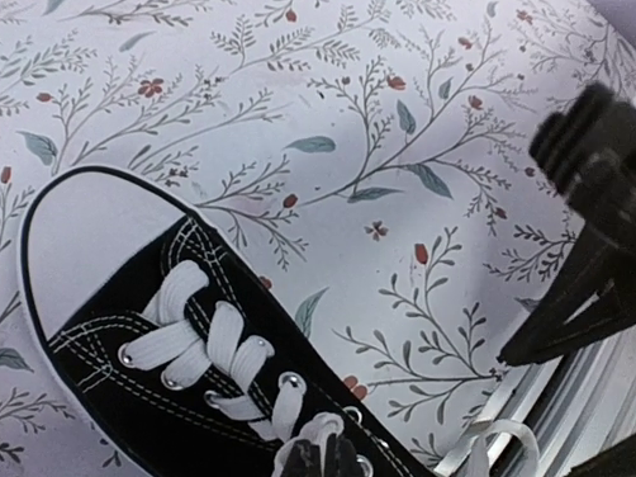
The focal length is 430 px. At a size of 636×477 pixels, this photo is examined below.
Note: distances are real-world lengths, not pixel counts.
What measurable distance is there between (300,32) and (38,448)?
0.263 meters

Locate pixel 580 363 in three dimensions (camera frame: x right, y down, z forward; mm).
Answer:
(153, 73, 213)

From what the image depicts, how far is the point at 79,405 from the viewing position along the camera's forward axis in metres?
0.135

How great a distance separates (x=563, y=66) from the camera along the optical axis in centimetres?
30.2

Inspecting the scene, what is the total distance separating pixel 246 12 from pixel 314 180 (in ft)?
0.411

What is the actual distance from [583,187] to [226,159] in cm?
16.9

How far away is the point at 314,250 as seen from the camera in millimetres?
201

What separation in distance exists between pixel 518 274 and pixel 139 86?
23.1 cm

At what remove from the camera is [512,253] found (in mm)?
226

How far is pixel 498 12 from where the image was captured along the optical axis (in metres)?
0.305

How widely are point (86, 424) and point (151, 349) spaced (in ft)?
0.214

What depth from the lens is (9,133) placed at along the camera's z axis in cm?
18.5

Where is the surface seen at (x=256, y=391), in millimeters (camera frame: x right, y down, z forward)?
(-19, 47, 126)

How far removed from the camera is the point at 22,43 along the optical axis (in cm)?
20.4

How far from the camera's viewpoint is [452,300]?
0.682 ft

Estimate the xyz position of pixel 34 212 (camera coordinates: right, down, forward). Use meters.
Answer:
(-0.107, -0.010, 0.139)

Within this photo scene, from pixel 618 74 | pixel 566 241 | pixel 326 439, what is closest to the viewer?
pixel 326 439

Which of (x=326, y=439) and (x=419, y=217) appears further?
(x=419, y=217)

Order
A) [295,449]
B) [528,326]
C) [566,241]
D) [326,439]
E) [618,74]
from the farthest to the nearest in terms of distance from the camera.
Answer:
[618,74] → [566,241] → [528,326] → [326,439] → [295,449]

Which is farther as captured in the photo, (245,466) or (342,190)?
(342,190)

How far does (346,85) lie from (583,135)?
0.184 m

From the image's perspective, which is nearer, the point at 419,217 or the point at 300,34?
the point at 419,217

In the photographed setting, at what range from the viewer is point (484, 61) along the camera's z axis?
0.276 m
